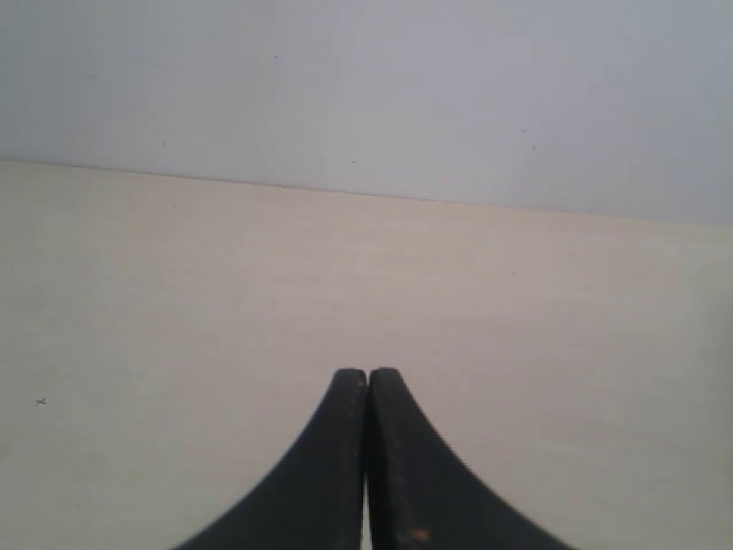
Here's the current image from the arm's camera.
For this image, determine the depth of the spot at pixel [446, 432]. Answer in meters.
0.405 m.
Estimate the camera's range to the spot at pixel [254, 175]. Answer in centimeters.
70.4 cm.
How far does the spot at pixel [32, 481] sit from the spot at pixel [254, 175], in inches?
16.6 in.
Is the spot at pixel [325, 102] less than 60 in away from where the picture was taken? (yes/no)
Yes.
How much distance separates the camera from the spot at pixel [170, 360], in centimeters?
45.6 cm.
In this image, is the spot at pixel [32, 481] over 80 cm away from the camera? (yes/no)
No.
